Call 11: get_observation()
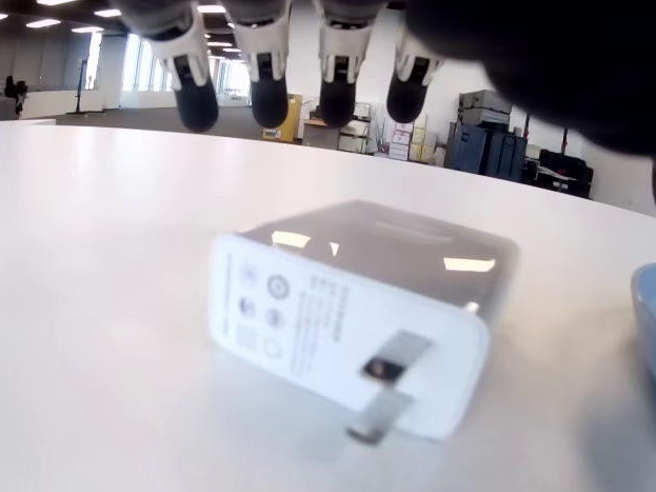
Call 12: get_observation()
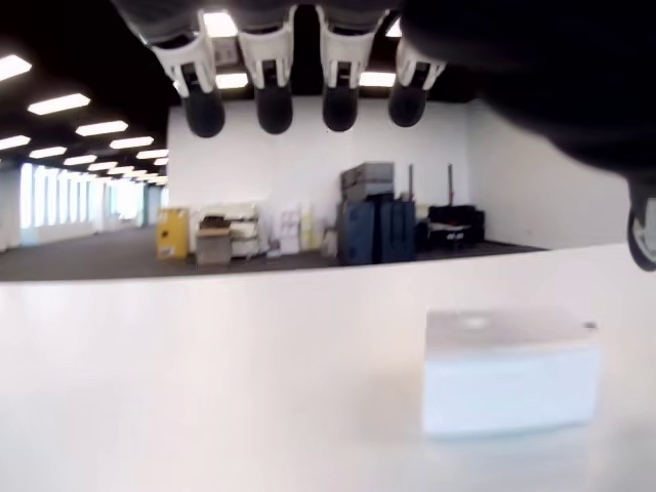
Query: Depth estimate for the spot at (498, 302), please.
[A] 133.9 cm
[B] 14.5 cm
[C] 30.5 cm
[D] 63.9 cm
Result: C
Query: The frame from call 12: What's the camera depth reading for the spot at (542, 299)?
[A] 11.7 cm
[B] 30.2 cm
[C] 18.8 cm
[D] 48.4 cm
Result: B
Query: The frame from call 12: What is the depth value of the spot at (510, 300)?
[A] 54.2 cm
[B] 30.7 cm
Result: B
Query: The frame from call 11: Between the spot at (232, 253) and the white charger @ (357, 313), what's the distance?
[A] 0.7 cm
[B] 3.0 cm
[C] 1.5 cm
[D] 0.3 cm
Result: B
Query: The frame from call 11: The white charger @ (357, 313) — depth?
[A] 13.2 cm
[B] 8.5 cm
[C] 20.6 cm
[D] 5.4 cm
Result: B
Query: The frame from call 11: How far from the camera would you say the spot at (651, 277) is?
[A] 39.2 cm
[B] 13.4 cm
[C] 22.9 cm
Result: B
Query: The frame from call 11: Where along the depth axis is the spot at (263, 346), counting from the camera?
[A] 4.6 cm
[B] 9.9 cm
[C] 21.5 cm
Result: B
